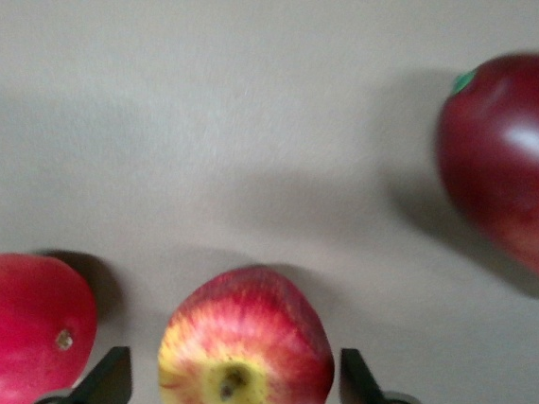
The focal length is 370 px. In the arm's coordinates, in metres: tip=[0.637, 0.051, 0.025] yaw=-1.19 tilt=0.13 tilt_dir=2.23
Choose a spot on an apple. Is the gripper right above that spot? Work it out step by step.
Apple: pixel (247, 370)
Going straight down, the gripper lands at: (235, 369)
Error right in the image ≈ 0.011 m
Error up in the image ≈ 0.017 m
Image right, in the arm's axes = (cos(yaw), sin(yaw)) = (cos(-1.19), sin(-1.19)) = (0.372, -0.928)
Image up, in the arm's axes = (-sin(yaw), cos(yaw)) = (0.928, 0.372)
Move = error right · image right + error up · image up = 0.011 · (0.372, -0.928) + 0.017 · (0.928, 0.372) = (0.020, -0.004) m
New position = tip + move = (0.637, 0.051) + (0.020, -0.004) = (0.657, 0.047) m
Length of the move = √(0.020² + (-0.004)²) = 0.02040 m
Lined up (within 0.02 m)? 0.02040 ≥ 0.02, so no
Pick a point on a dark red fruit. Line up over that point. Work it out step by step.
Dark red fruit: pixel (511, 161)
Going straight down, the gripper lands at: (235, 369)
Error right in the image ≈ 0.099 m
Error up in the image ≈ 0.089 m
Image right, in the arm's axes = (cos(yaw), sin(yaw)) = (cos(-1.19), sin(-1.19)) = (0.372, -0.928)
Image up, in the arm's axes = (-sin(yaw), cos(yaw)) = (0.928, 0.372)
Move = error right · image right + error up · image up = 0.099 · (0.372, -0.928) + 0.089 · (0.928, 0.372) = (0.119, -0.059) m
New position = tip + move = (0.637, 0.051) + (0.119, -0.059) = (0.756, -0.008) m
Length of the move = √(0.119² + (-0.059)²) = 0.133 m
Lined up before the move (within 0.02 m)? 0.133 ≥ 0.02, so no
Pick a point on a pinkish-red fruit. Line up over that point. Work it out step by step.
Pinkish-red fruit: pixel (14, 331)
Going straight down, the gripper lands at: (235, 369)
Error right in the image ≈ -0.081 m
Error up in the image ≈ 0.027 m
Image right, in the arm's axes = (cos(yaw), sin(yaw)) = (cos(-1.19), sin(-1.19)) = (0.372, -0.928)
Image up, in the arm's axes = (-sin(yaw), cos(yaw)) = (0.928, 0.372)
Move = error right · image right + error up · image up = -0.081 · (0.372, -0.928) + 0.027 · (0.928, 0.372) = (-0.005, 0.085) m
New position = tip + move = (0.637, 0.051) + (-0.005, 0.085) = (0.632, 0.136) m
Length of the move = √((-0.005)² + 0.085²) = 0.085 m
Lined up before the move (within 0.02 m)? 0.085 ≥ 0.02, so no
